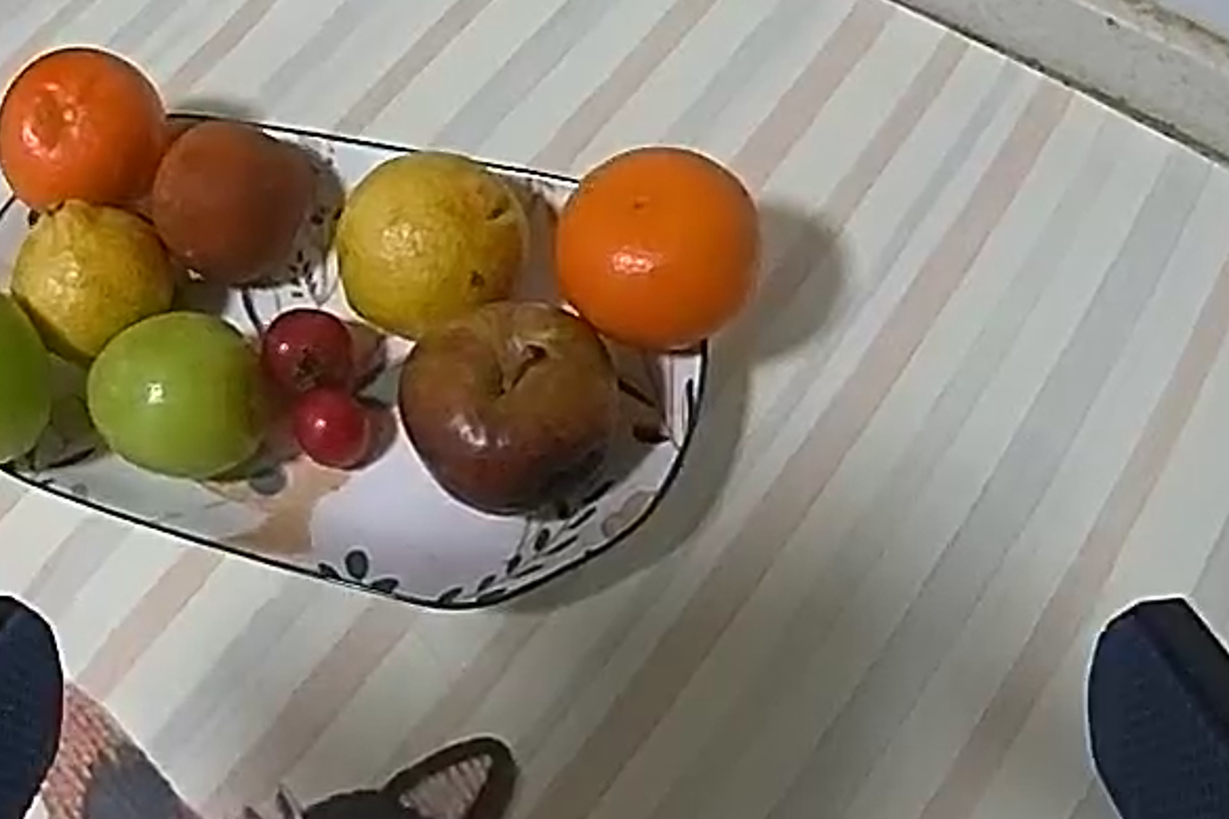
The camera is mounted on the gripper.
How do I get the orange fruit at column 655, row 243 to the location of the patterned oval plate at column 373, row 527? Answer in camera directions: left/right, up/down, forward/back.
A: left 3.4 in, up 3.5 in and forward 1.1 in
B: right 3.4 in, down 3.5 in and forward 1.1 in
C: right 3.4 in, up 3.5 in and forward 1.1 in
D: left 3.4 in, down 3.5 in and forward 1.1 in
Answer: D
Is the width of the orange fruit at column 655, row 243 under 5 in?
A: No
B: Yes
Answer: B
